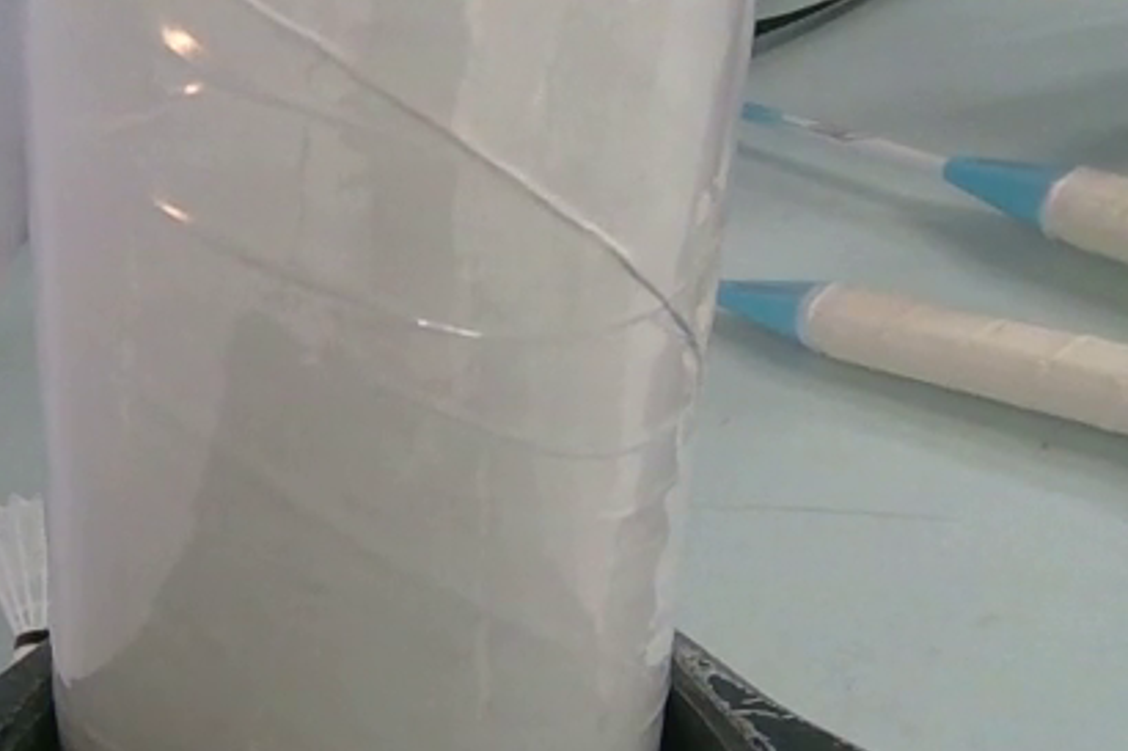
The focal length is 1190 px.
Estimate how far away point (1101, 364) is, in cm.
34.6
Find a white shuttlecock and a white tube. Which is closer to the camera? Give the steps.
White shuttlecock: at (9, 526), depth ≈ 48.8 cm
White tube: at (389, 39), depth ≈ 7.5 cm
Comparison: 7.5 < 48.8
Closer: white tube
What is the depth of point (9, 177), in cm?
83.0
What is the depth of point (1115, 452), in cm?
35.0
